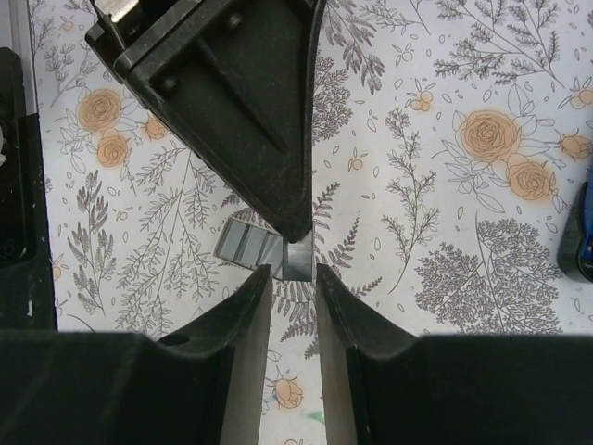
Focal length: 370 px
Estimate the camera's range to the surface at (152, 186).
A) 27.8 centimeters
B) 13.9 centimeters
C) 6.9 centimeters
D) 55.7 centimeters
A
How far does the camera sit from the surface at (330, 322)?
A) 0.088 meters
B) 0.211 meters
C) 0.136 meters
A
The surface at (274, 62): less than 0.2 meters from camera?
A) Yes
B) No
A
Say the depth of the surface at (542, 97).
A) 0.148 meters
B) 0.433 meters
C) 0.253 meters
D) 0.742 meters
C
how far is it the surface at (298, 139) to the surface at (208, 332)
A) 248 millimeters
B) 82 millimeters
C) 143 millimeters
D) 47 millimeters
B
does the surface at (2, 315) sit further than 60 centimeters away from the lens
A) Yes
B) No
B
